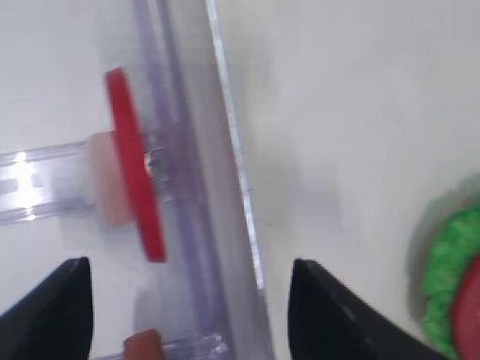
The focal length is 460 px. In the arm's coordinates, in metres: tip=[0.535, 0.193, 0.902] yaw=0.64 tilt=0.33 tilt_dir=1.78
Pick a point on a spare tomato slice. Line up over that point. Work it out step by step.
Spare tomato slice: at (135, 191)
Where the gripper would land: (171, 236)
Error right in the picture ~ -0.014 m
Error up in the picture ~ 0.018 m
Picture right, in the arm's axes = (cos(yaw), sin(yaw)) = (cos(0.64), sin(0.64)) = (0.802, 0.597)
Picture up, in the arm's axes = (-sin(yaw), cos(yaw)) = (-0.597, 0.802)
Move = error right * picture right + error up * picture up = -0.014 * (0.802, 0.597) + 0.018 * (-0.597, 0.802) = (-0.022, 0.006) m
New position = tip + move = (0.535, 0.193) + (-0.022, 0.006) = (0.513, 0.199) m
Distance to move = sqrt((-0.022)**2 + 0.006**2) = 0.023 m
Lined up before the move (within 0.02 m)? 0.023 >= 0.02, so no
